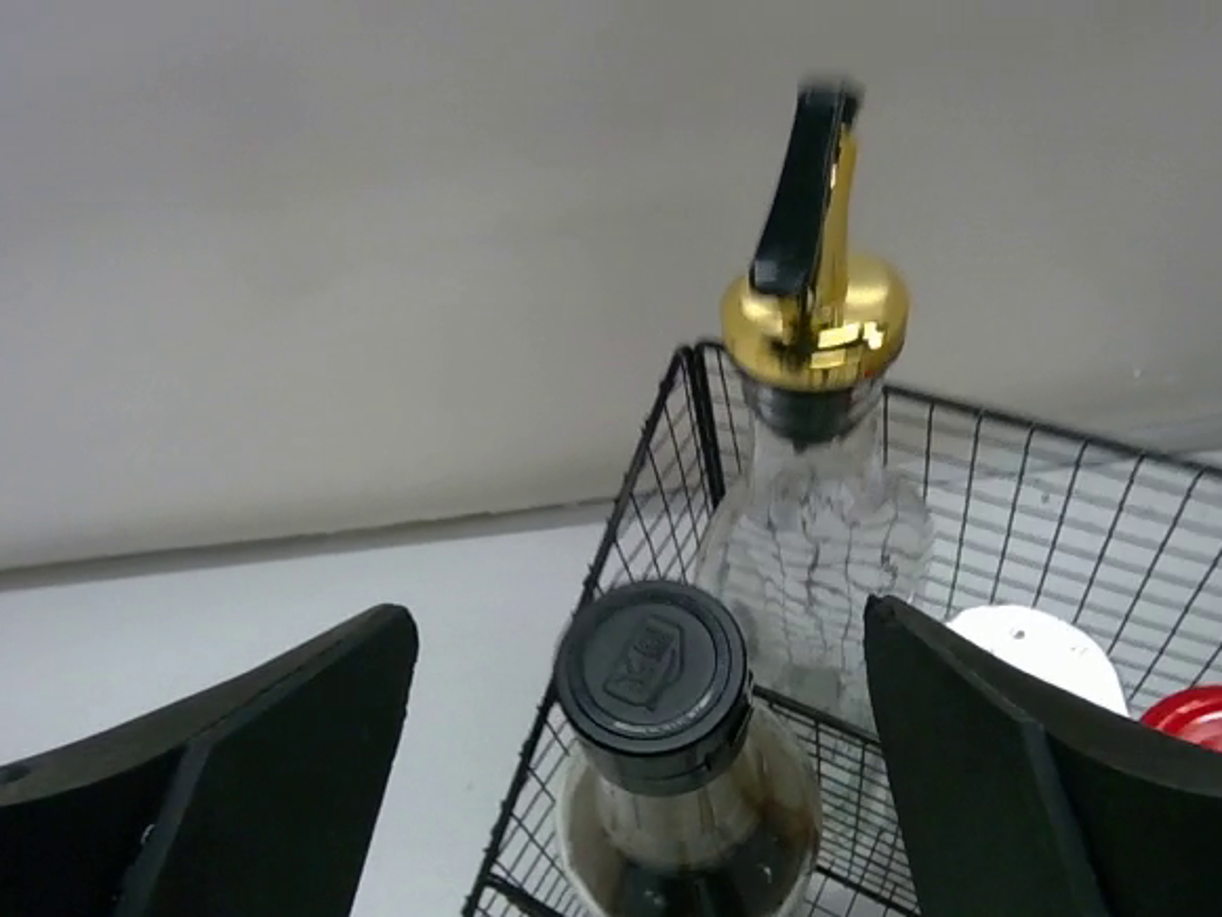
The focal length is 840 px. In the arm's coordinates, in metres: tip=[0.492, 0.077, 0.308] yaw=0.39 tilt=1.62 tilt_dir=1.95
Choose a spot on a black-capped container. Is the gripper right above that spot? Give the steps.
Black-capped container: at (688, 821)
Where the gripper would land: (637, 618)
Gap right in the picture: about 0.003 m
Gap up in the picture: about -0.024 m
Picture right, in the arm's axes = (cos(yaw), sin(yaw)) = (cos(0.39), sin(0.39)) = (0.925, 0.380)
Picture up, in the arm's axes = (-sin(yaw), cos(yaw)) = (-0.380, 0.925)
Move = gap right * picture right + gap up * picture up = 0.003 * (0.925, 0.380) + (-0.024) * (-0.380, 0.925) = (0.012, -0.021) m
Target = tip + move = (0.492, 0.077) + (0.012, -0.021) = (0.504, 0.056) m
Distance to move = sqrt(0.012^2 + (-0.021)^2) = 0.024 m
Lined up (within 0.02 m)? 0.024 >= 0.02, so no
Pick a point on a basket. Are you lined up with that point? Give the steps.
Basket: at (1189, 566)
Where the gripper would land: (637, 618)
Gap right in the picture: about 0.243 m
Gap up in the picture: about 0.192 m
Picture right, in the arm's axes = (cos(yaw), sin(yaw)) = (cos(0.39), sin(0.39)) = (0.925, 0.380)
Picture up, in the arm's axes = (-sin(yaw), cos(yaw)) = (-0.380, 0.925)
Move = gap right * picture right + gap up * picture up = 0.243 * (0.925, 0.380) + 0.192 * (-0.380, 0.925) = (0.152, 0.270) m
Target = tip + move = (0.492, 0.077) + (0.152, 0.270) = (0.644, 0.347) m
Distance to move = sqrt(0.152^2 + 0.270^2) = 0.310 m
Lined up (within 0.02 m)? 0.310 >= 0.02, so no
